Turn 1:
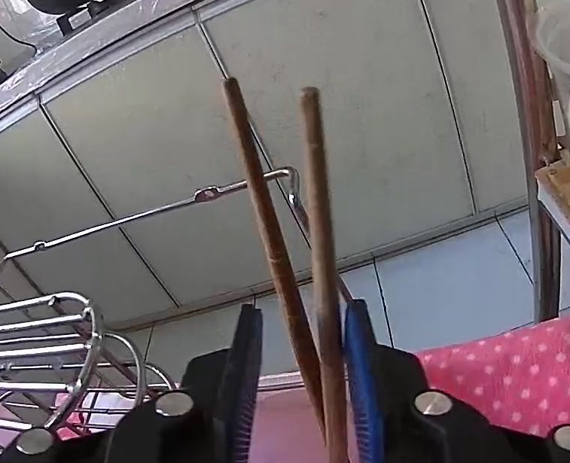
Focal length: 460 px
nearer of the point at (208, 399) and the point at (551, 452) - the point at (551, 452)
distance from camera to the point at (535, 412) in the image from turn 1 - 257 mm
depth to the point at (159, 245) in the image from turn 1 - 1095 mm
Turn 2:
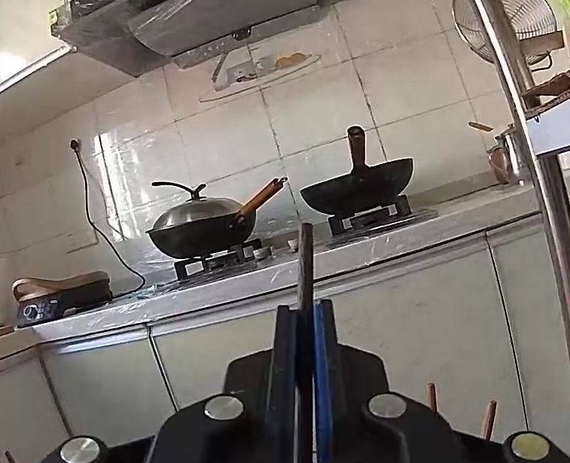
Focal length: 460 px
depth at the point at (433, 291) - 923 mm
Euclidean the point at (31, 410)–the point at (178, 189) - 914 mm
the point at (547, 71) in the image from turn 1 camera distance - 357 mm
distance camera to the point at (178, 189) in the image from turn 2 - 1624 mm
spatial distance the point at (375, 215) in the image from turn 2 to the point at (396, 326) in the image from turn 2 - 361 mm
